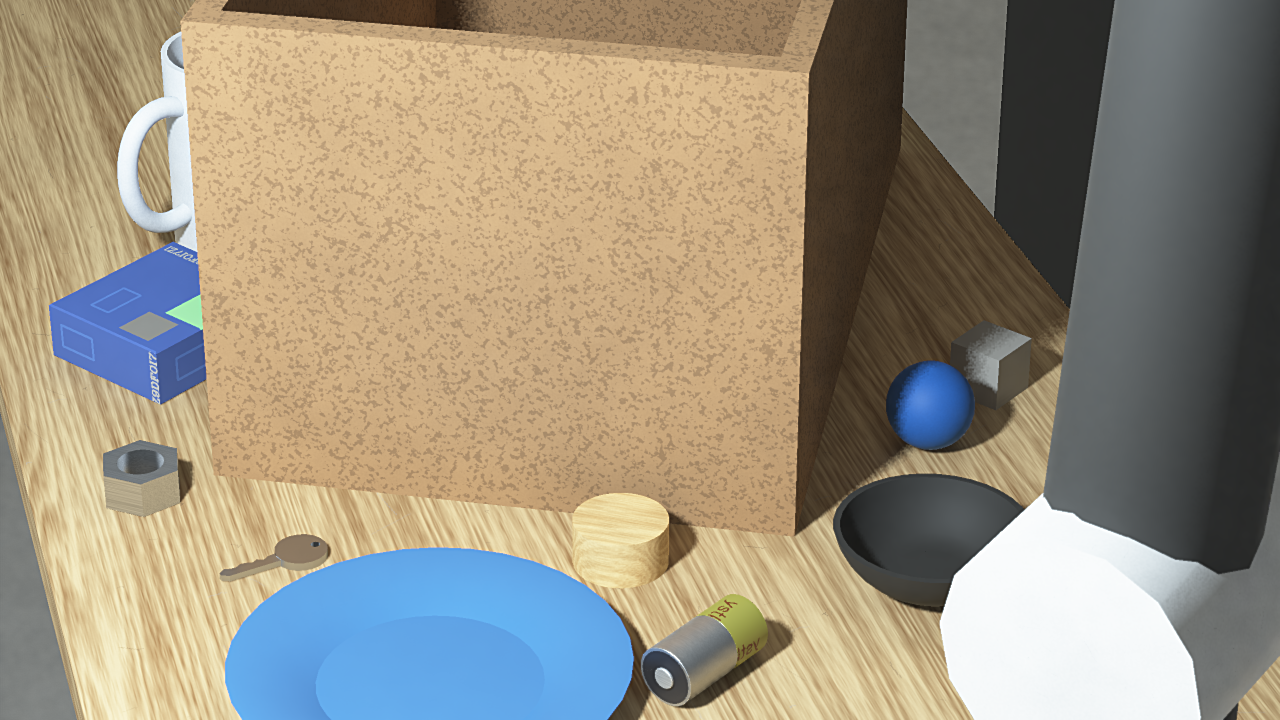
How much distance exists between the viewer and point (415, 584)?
1.384 metres

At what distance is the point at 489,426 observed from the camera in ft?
4.710

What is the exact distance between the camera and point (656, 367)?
1.405m

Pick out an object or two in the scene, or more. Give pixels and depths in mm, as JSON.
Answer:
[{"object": "cylinder", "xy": [620, 540], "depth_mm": 1393}, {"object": "key", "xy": [284, 556], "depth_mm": 1413}]

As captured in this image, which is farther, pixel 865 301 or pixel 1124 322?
pixel 865 301

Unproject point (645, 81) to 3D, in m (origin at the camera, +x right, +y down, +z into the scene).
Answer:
(0.002, -0.112, 1.339)

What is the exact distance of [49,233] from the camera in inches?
65.81

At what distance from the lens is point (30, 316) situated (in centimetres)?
159.9

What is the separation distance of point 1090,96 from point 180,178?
69.3cm

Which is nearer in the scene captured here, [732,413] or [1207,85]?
[1207,85]

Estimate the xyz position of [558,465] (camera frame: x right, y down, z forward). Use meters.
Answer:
(-0.035, 0.046, 1.439)

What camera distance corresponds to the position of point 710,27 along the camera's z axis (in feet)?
5.670

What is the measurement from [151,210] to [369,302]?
24.1 centimetres

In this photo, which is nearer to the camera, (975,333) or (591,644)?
(591,644)

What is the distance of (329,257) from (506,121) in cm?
10.6

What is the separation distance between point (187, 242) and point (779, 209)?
0.402 m

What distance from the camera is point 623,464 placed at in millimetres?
1433

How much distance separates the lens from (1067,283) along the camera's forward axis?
2175mm
